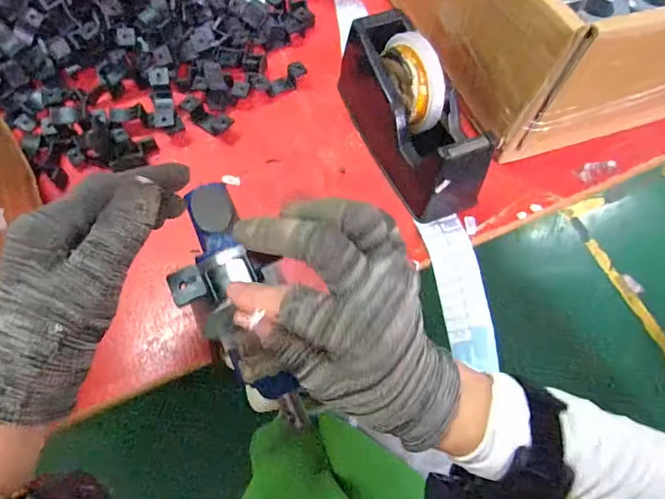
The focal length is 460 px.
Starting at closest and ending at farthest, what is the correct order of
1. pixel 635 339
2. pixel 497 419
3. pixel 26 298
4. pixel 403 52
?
pixel 26 298
pixel 497 419
pixel 403 52
pixel 635 339

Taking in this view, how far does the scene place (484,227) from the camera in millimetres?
459

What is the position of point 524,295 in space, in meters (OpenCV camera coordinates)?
(0.592, 0.138, 1.448)

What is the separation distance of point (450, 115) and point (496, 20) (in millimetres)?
90

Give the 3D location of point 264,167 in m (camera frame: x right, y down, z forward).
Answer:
(-0.073, -0.088, 0.484)

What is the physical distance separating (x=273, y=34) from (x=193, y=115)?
5.78 inches

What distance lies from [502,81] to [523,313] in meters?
1.165

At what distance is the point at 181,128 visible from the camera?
1.600 feet

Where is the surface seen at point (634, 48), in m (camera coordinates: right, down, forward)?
(0.247, -0.165, 0.372)

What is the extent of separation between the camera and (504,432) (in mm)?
264

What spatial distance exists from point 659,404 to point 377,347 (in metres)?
1.369

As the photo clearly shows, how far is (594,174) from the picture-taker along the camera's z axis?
488 millimetres

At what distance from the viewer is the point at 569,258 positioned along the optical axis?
1.377m

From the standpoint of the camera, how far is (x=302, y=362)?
0.819ft

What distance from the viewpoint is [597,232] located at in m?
1.334

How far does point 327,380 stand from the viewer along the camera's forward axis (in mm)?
244

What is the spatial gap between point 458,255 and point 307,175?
0.564ft

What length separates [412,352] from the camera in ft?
0.803

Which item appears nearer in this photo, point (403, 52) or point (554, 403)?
point (554, 403)

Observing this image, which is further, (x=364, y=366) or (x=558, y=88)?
(x=558, y=88)

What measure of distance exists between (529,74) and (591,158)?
0.168 metres

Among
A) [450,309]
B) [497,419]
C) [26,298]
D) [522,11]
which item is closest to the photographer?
[26,298]

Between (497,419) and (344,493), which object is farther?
(344,493)
